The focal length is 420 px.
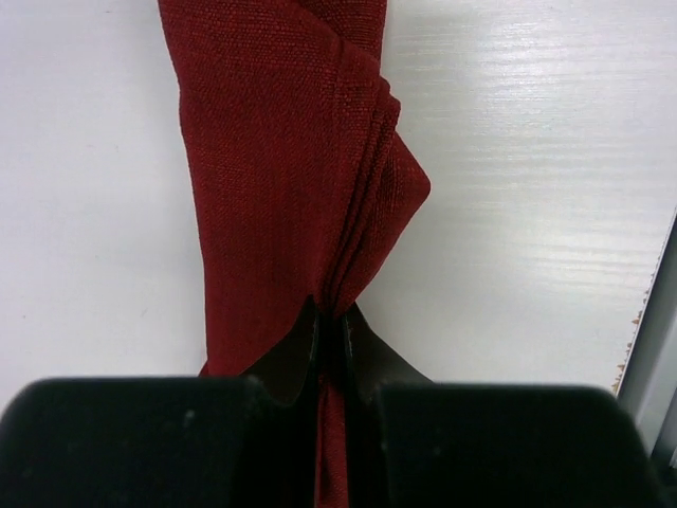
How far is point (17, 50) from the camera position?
0.165m

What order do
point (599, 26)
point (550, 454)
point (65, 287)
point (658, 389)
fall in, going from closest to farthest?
point (550, 454), point (599, 26), point (658, 389), point (65, 287)

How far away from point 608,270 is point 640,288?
14 millimetres

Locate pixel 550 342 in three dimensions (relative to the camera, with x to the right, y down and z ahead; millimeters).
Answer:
(87, 35, 169)

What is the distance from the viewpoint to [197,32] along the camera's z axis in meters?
0.133

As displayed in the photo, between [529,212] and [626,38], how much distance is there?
0.059 meters

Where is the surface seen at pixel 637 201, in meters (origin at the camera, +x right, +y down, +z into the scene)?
(0.103, -0.019, 0.143)

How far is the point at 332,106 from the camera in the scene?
12.6 cm

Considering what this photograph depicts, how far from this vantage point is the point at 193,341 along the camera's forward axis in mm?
206

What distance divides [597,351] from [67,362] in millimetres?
266

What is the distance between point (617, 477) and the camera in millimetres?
29

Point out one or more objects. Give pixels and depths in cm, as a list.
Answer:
- napkin [280,159]: 14.8 cm

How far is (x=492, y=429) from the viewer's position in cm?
3.2

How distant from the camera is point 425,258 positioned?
166 mm

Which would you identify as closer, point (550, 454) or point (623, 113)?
point (550, 454)

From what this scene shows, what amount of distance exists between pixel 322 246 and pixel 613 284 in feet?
0.368

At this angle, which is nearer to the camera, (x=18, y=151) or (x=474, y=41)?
(x=474, y=41)

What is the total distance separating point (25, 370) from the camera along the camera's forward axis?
240 millimetres
